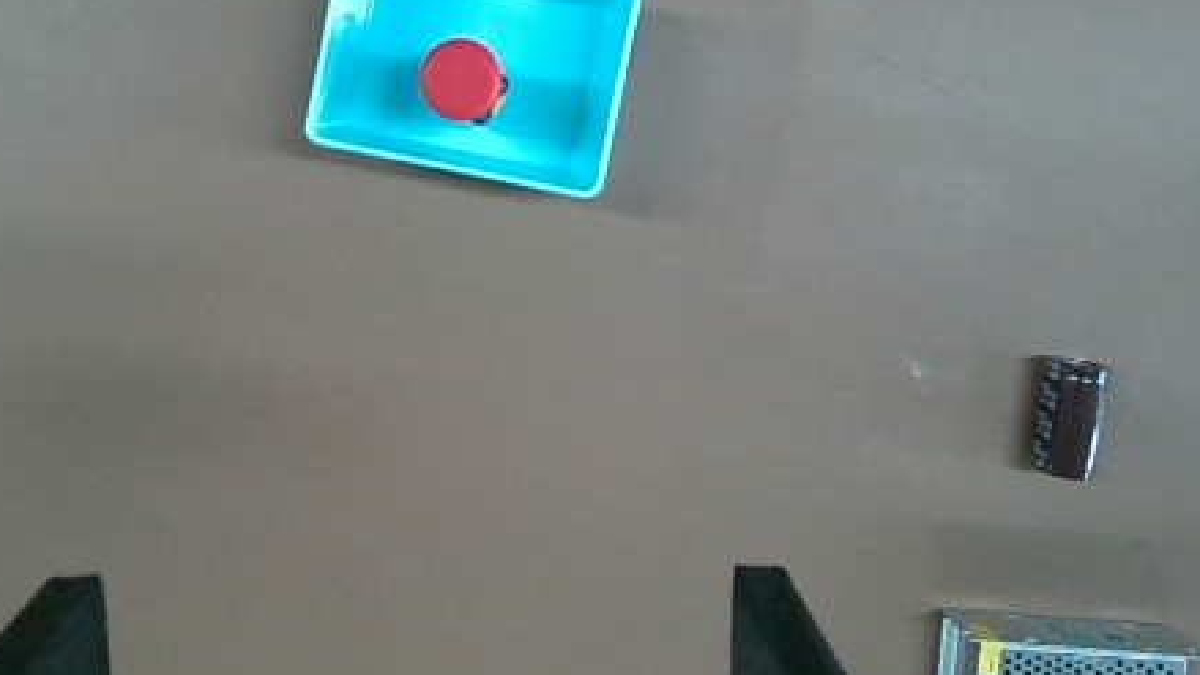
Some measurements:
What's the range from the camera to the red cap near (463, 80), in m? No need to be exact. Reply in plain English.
From the viewpoint of this photo, the red cap near (463, 80) is 0.50 m away.
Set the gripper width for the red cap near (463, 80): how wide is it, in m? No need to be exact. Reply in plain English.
The estimated width of the red cap near (463, 80) is 0.04 m.
